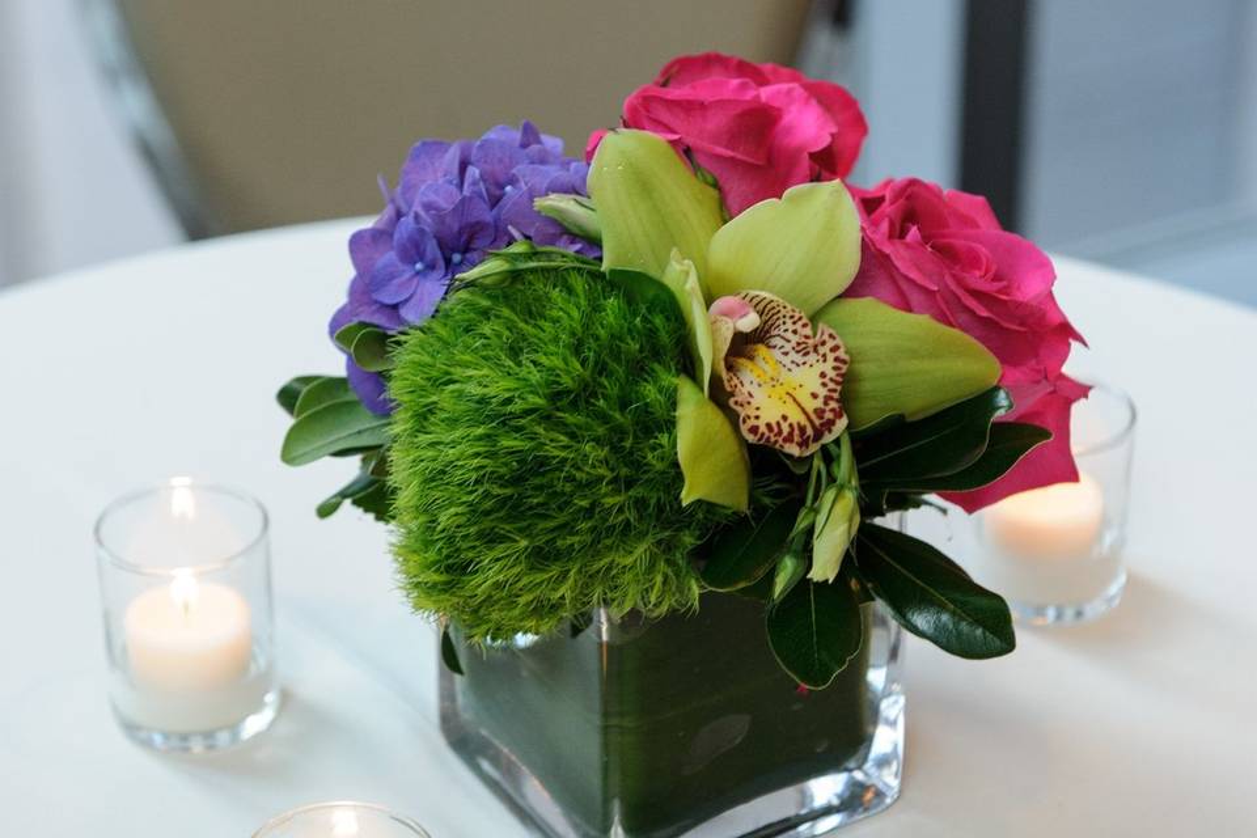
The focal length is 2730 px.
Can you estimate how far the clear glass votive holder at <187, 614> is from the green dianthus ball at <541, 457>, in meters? 0.207 m.
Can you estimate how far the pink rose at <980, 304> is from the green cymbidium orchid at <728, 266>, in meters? 0.070 m.
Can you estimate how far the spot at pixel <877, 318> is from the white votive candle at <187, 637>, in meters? 0.273 m.
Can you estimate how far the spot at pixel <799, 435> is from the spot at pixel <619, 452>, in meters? 0.048 m.
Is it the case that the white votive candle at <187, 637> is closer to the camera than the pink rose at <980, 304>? No.
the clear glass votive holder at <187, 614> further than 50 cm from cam Yes.
